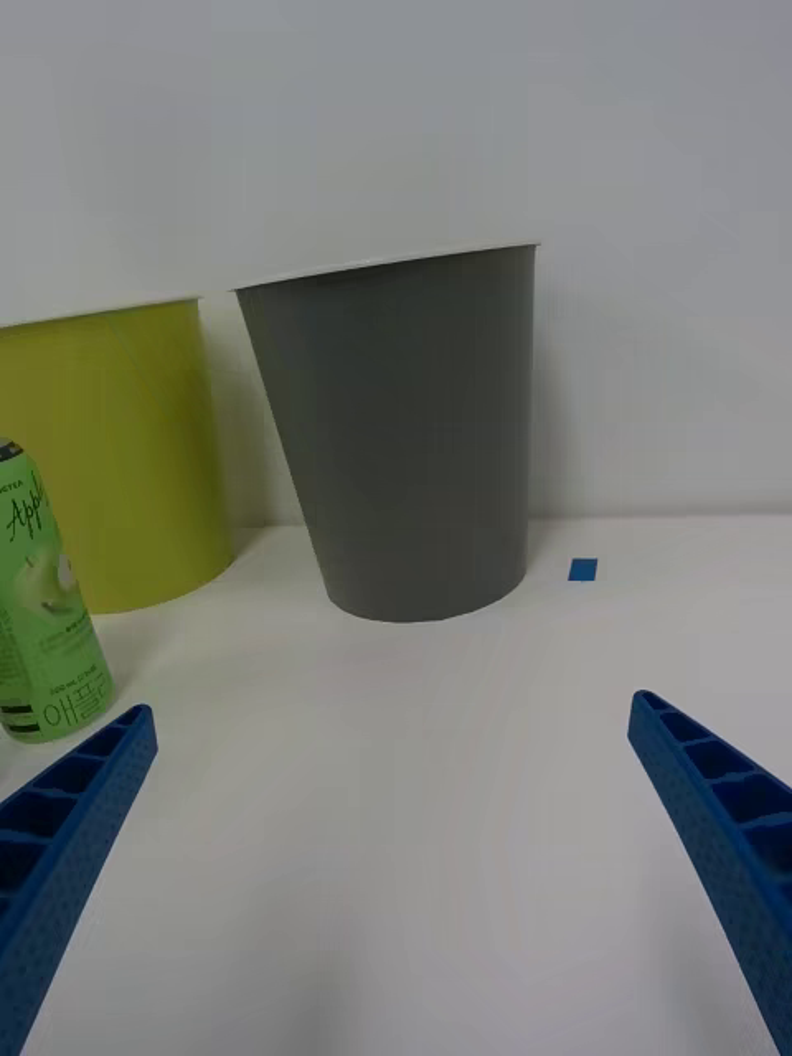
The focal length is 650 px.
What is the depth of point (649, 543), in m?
0.505
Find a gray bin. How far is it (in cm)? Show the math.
Pixel: (403, 426)
Edge pixels: (384, 264), (436, 617)
Size in pixels = √((436 − 384)² + (617 − 264)²) = 357 px
Physical size ≈ 22.5 cm
Depth = focal length × physical size ÷ size in pixels = 650 × 22.5 ÷ 357 = 41.0 cm
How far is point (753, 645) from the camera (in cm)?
36.3
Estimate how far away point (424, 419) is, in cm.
38.3
